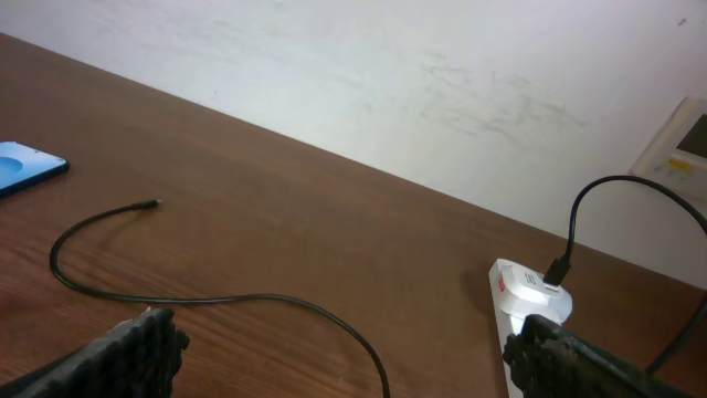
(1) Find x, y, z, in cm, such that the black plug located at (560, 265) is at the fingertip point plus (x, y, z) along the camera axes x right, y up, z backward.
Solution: (20.8, -3.2, -25.7)
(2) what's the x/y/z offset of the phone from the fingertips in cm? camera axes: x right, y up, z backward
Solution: (-32.8, 6.7, -27.0)
